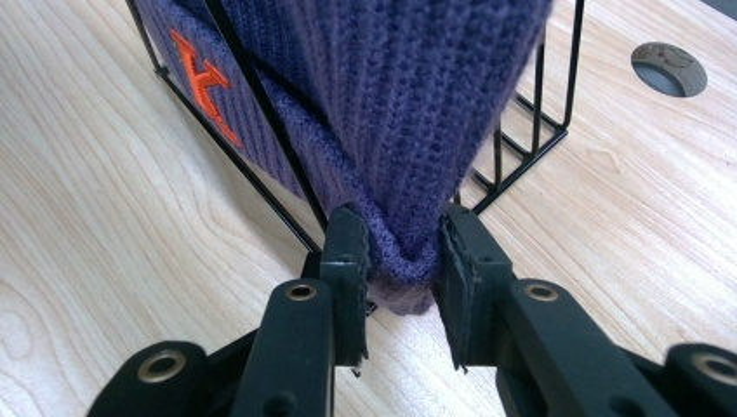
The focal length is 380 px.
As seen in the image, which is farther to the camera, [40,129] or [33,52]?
[33,52]

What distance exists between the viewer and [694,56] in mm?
257

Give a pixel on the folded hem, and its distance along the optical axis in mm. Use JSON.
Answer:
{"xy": [400, 261], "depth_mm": 80}

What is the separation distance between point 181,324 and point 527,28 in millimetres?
174

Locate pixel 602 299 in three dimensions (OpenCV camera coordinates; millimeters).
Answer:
(113, 44, 181)

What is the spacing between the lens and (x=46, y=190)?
19.1 cm

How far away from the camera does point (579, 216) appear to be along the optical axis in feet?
0.65

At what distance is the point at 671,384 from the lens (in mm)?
53

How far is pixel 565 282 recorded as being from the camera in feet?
0.60

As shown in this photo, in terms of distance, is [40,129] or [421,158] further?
[40,129]

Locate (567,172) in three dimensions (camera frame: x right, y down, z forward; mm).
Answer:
(112, -20, 211)

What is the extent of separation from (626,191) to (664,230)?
2.7 cm

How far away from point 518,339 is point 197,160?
0.19 meters

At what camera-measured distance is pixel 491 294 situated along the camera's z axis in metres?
0.07

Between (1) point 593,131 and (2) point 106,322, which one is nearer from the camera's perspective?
(2) point 106,322

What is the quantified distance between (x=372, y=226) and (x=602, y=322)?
15.3 cm

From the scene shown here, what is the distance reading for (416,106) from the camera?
61 mm

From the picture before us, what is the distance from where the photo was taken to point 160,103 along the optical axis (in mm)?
218
